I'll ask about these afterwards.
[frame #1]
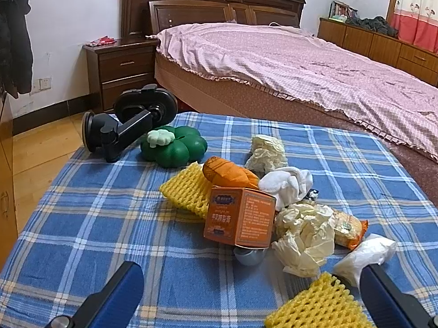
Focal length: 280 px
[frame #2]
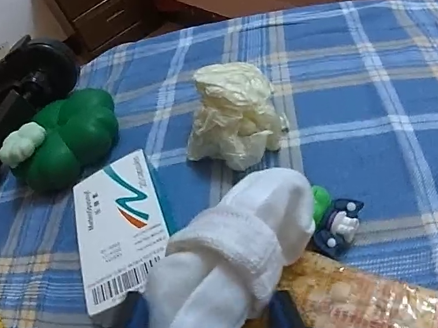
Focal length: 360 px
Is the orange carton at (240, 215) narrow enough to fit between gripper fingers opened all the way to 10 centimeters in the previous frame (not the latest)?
yes
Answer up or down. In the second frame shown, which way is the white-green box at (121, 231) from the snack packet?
up
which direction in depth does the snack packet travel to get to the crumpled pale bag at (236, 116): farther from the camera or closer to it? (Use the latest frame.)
farther
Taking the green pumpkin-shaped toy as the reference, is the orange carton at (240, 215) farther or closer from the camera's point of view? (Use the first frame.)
closer
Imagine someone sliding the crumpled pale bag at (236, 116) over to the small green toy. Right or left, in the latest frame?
right
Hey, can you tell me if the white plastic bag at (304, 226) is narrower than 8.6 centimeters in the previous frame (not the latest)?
yes
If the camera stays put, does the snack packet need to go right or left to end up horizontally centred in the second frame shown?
left
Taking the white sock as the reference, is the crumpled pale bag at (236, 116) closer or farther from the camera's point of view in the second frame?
farther
